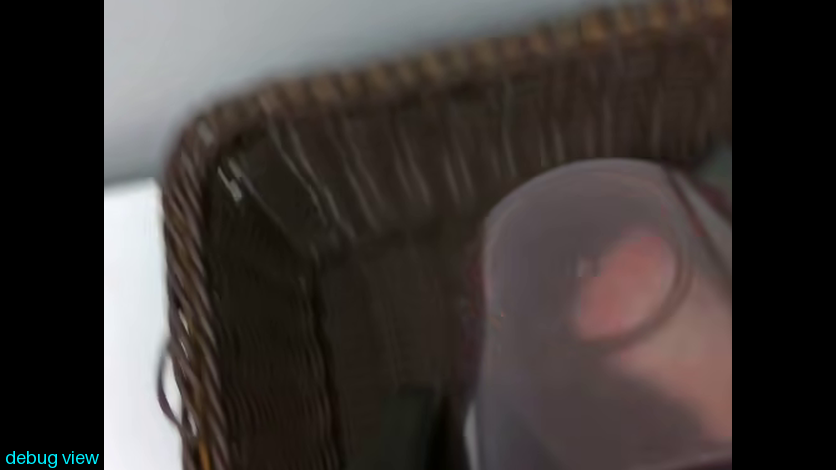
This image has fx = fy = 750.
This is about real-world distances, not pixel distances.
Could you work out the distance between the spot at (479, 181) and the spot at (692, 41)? 10.2 centimetres
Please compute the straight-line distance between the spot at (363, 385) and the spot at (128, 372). 10.8 centimetres
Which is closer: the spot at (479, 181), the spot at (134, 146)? the spot at (479, 181)
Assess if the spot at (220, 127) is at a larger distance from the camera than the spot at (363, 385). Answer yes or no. no
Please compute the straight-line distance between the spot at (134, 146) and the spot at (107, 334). 9.5 centimetres
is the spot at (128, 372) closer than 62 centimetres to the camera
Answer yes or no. yes
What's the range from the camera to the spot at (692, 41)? 28.8 centimetres
